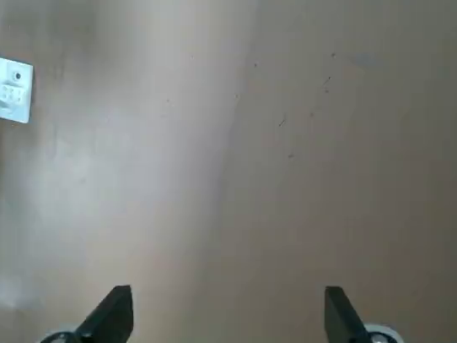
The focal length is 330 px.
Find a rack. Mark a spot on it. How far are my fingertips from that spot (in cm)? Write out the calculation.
Where the fingertips would meet: at (231, 290), depth: about 15.6 cm
Rack: at (3, 89), depth: about 54.2 cm
Ahead = object depth - fingertip depth = 54.2 - 15.6 = 38.6 cm
Right of the fingertips: about -40.2 cm
Down from the fingertips: about -19.8 cm
Straight-line distance = sqrt(ahead^2 + right^2 + down^2) = sqrt(38.6^2 + (-40.2)^2 + (-19.8)^2) = 59.1 cm
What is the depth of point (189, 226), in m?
0.588
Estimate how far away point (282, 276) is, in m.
0.593
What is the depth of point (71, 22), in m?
0.531
